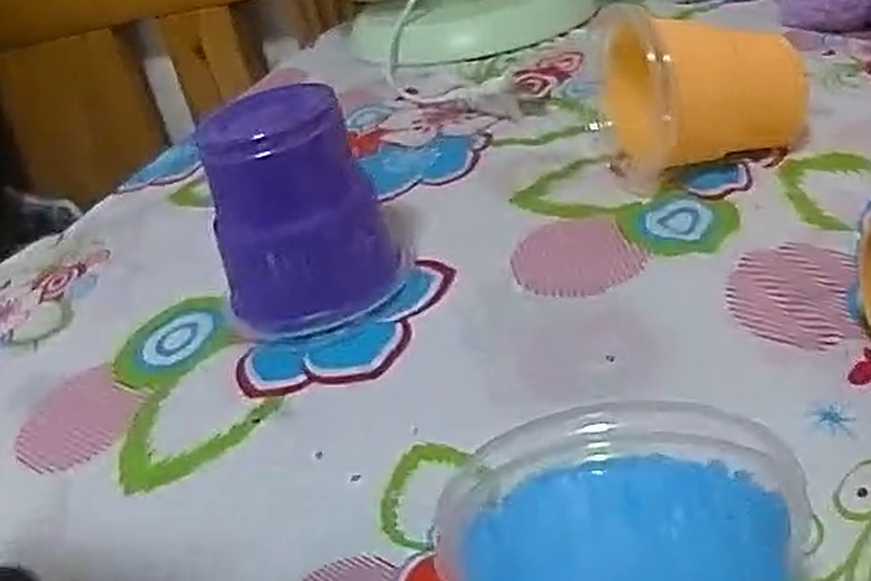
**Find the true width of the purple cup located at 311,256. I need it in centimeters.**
Approx. 5.8 cm.

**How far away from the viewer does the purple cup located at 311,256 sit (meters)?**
Approx. 0.311 m.

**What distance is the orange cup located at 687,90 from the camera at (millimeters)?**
Approx. 334 mm.

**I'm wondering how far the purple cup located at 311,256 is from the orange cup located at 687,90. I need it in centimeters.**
Approx. 15.9 cm.

